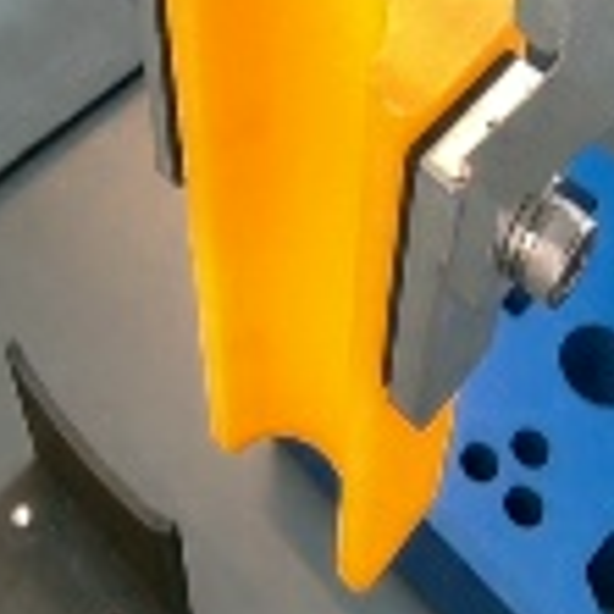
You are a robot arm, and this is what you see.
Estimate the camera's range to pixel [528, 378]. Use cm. ~44.3 cm.
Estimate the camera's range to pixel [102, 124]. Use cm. ~62.8 cm.
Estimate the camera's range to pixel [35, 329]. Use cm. ~52.6 cm.
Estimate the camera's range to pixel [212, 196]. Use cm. ~15.6 cm.
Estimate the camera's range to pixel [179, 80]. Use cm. ~14.6 cm.
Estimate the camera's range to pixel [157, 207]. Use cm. ~58.3 cm.
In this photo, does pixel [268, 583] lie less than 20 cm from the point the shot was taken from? No.
